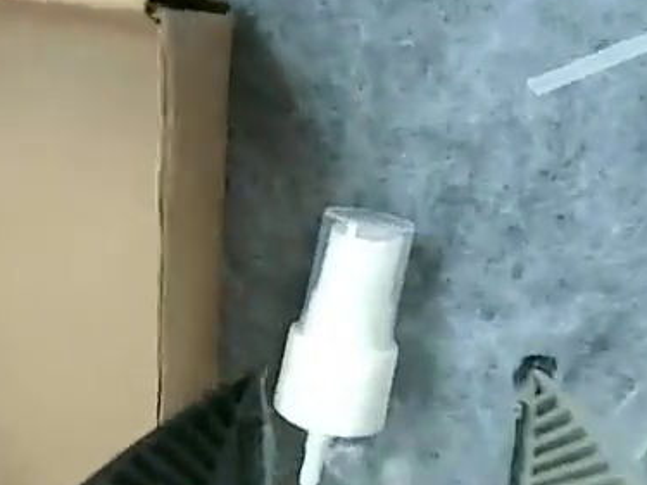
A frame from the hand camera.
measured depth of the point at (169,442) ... 4 inches.
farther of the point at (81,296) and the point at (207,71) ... The point at (81,296).
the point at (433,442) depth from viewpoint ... 7 inches.
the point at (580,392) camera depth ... 6 inches.
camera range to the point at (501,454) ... 7 inches.
